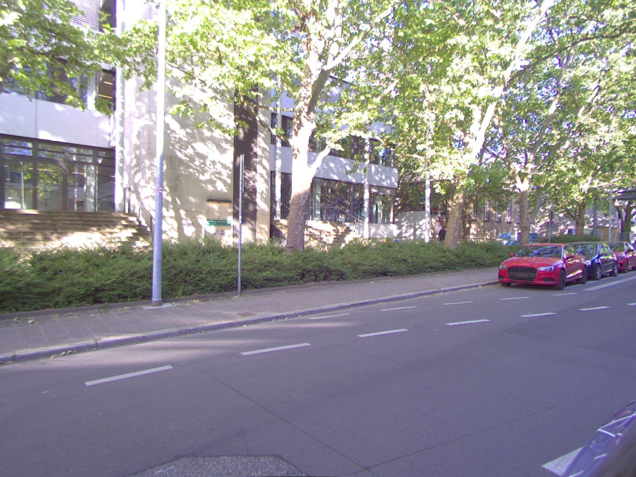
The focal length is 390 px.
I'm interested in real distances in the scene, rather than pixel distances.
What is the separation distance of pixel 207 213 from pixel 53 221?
5.96 m

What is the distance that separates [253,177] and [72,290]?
12678 millimetres

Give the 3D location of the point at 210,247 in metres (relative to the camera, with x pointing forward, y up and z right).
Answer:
(10.41, -0.22, -2.89)

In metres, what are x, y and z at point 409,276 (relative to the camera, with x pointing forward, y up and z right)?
(14.11, -1.27, 3.19)

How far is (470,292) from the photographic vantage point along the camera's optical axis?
11.5m

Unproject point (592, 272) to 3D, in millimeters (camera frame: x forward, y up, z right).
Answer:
(15731, -1262, 10422)

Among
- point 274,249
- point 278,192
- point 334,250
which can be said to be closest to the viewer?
point 274,249

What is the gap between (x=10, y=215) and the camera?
1287 cm

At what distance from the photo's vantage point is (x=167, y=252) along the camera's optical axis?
9.77 meters

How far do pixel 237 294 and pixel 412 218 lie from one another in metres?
37.8

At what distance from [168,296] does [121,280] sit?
987mm

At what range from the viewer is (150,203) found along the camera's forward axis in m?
16.1

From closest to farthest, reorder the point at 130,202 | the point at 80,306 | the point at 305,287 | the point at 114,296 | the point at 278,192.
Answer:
the point at 80,306
the point at 114,296
the point at 305,287
the point at 130,202
the point at 278,192

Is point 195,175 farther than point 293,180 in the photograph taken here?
Yes

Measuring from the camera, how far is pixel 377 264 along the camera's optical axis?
12.8 meters

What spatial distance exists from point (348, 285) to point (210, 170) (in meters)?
9.34

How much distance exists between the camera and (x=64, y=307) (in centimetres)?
683

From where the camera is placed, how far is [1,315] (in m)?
6.19

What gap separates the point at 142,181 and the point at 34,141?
5782 millimetres

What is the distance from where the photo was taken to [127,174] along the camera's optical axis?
16654 millimetres

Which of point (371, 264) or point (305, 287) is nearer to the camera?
point (305, 287)

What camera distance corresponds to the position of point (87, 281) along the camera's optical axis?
23.9 feet
